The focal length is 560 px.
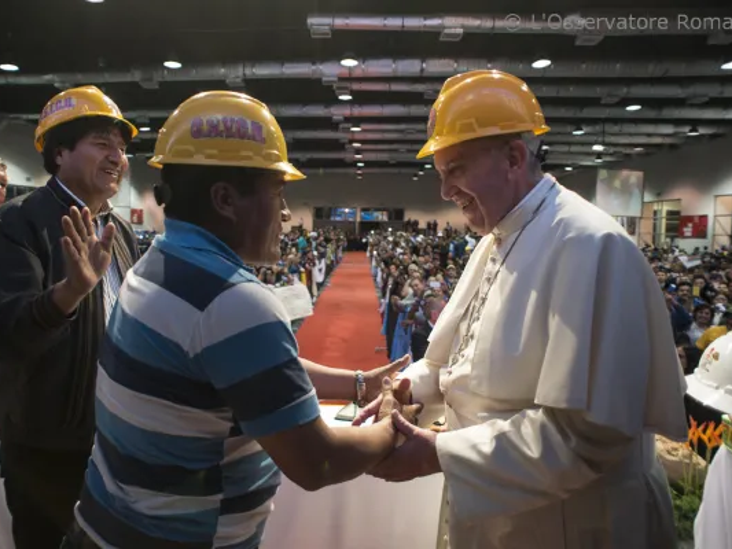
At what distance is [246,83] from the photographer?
14.7 m

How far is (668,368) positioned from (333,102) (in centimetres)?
1651

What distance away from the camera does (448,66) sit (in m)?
11.3

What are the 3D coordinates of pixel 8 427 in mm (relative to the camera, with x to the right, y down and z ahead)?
(-1241, 532, 1892)

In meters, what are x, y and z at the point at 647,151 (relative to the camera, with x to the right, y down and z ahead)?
(12.92, -5.65, 26.00)

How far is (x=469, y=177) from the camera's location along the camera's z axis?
63.4 inches

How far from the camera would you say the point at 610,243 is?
1.32 m

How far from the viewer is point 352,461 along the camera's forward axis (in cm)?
122

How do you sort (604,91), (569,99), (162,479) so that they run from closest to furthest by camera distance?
(162,479) < (604,91) < (569,99)

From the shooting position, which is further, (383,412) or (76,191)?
(76,191)

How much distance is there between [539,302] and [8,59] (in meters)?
13.3

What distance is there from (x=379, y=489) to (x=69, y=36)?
10.7 m

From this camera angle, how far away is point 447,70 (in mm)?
11288

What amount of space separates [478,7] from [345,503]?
8.09 metres

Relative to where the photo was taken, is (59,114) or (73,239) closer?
(73,239)

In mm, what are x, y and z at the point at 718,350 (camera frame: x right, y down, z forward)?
(1309, 283, 2110)

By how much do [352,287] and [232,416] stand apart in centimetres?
1674

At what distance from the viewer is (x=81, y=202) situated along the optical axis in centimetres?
204

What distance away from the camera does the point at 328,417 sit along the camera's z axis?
8.87 ft

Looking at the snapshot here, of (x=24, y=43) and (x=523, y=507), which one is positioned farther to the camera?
(x=24, y=43)

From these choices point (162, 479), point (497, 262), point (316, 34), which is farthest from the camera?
point (316, 34)

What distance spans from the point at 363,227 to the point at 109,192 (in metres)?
37.6

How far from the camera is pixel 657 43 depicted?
1058 cm
